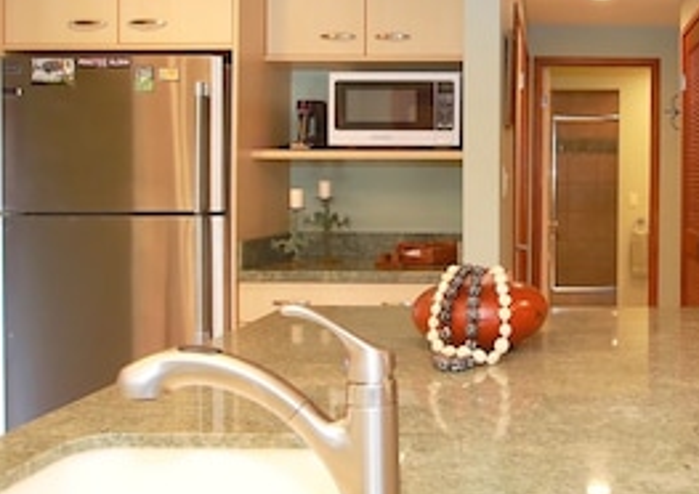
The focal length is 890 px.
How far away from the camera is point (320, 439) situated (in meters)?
0.83

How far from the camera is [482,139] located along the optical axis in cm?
317

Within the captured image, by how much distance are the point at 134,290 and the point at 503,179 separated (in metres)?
1.42

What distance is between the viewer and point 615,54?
18.6ft

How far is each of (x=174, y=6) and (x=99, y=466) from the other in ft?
8.12

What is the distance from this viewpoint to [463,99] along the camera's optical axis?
10.6 ft

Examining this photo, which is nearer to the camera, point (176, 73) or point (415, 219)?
point (176, 73)

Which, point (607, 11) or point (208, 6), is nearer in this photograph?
point (208, 6)

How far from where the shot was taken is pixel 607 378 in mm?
1435

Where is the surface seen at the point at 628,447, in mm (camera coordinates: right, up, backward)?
(341, -244, -1049)

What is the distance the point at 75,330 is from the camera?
333 cm

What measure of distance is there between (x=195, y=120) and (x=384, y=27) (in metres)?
0.82

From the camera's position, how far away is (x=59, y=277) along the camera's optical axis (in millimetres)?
3327

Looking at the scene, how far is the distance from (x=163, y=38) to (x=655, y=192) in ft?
11.3

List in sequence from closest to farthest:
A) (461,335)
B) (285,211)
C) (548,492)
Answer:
(548,492), (461,335), (285,211)

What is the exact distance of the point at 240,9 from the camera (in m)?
3.30

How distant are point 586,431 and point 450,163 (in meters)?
2.76

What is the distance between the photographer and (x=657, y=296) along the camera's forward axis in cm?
561

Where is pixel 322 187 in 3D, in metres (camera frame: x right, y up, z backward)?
(-0.10, 0.26, -3.82)

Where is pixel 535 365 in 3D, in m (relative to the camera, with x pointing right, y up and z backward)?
(0.33, -0.21, -1.55)

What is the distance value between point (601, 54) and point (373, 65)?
2536 mm

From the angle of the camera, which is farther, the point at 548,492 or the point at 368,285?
the point at 368,285

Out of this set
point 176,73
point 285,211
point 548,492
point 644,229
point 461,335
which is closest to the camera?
point 548,492
